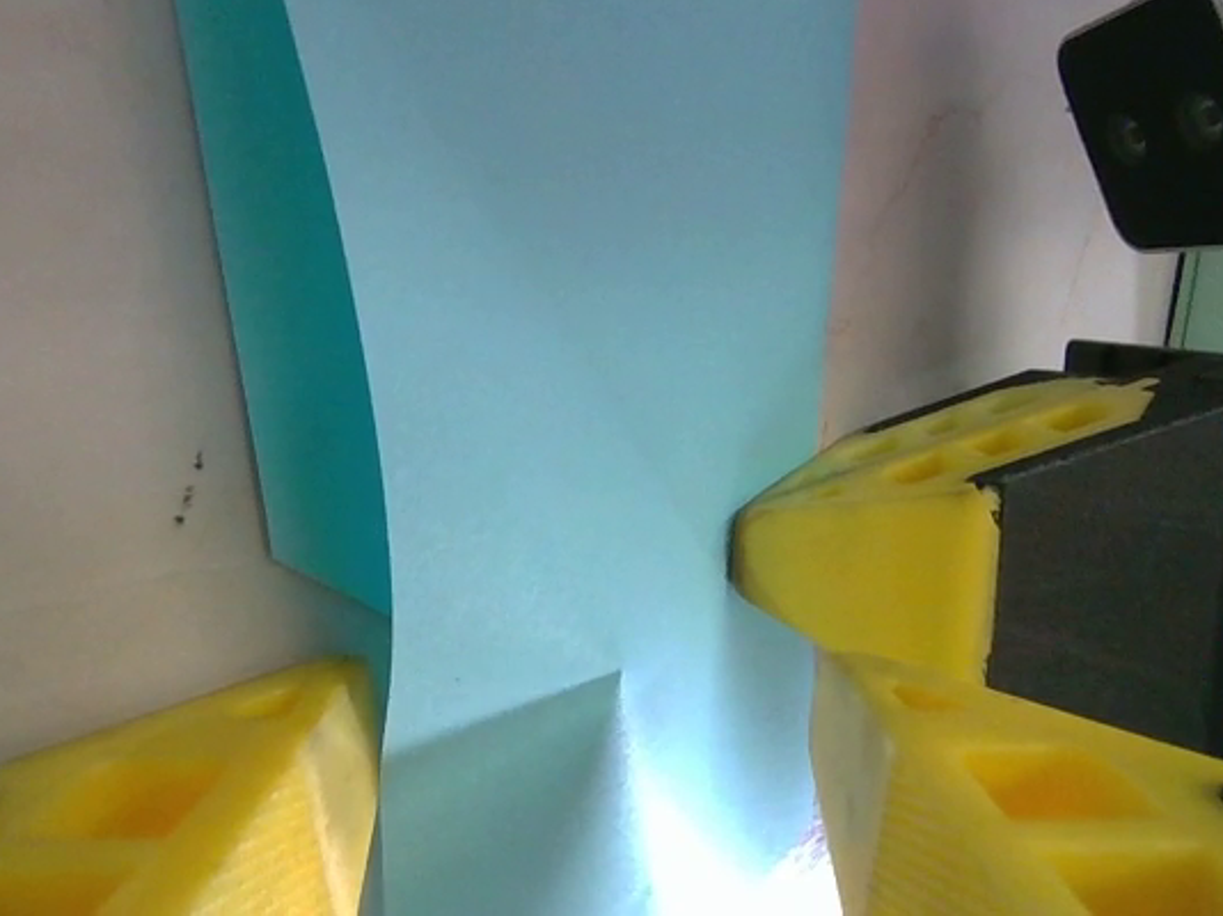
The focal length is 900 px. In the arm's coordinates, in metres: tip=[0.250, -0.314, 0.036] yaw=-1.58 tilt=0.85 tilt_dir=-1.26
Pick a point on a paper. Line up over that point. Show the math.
Paper: pixel (580, 275)
Going straight down, the gripper lands at: (472, 636)
Offset right in the image ≈ 0.018 m
Offset up in the image ≈ 0.041 m
Image right, in the arm's axes = (cos(yaw), sin(yaw)) = (cos(-1.58), sin(-1.58)) = (-0.009, -1.000)
Image up, in the arm's axes = (-sin(yaw), cos(yaw)) = (1.000, -0.009)
Move = offset right × image right + offset up × image up = 0.018 × (-0.009, -1.000) + 0.041 × (1.000, -0.009) = (0.041, -0.018) m
Goal = tip + move = (0.250, -0.314) + (0.041, -0.018) = (0.291, -0.332) m
Length of the move = √(0.041² + (-0.018)²) = 0.045 m
Lined up before the move (within 0.02 m)? 0.045 ≥ 0.02, so no
